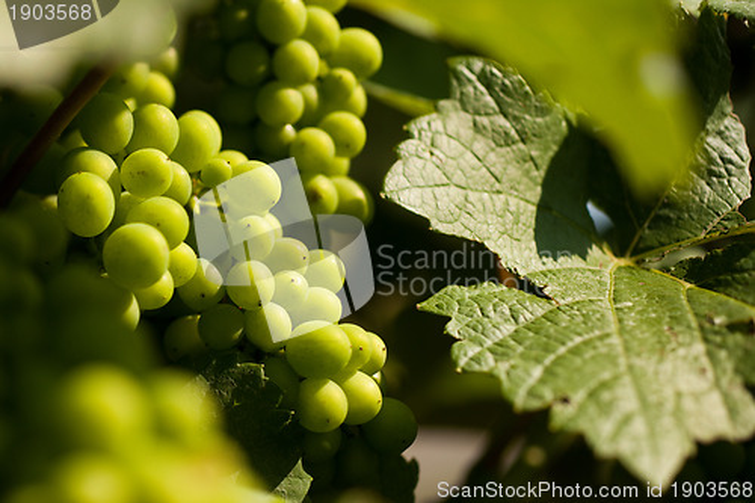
What distance is the individual grape at (136, 256) from the camera at? Give it in m. Round it.
0.21 meters
Does the individual grape at (136, 256) surpass 0.029 meters in width? (Y/N)
N
Checking: how far is the green leaf at (260, 425) from my camera right now? Give it in m. Round it.
0.25 meters
Say how far the individual grape at (136, 256) is from the green leaf at (260, 425). Give it in m. Round it.
0.06 meters
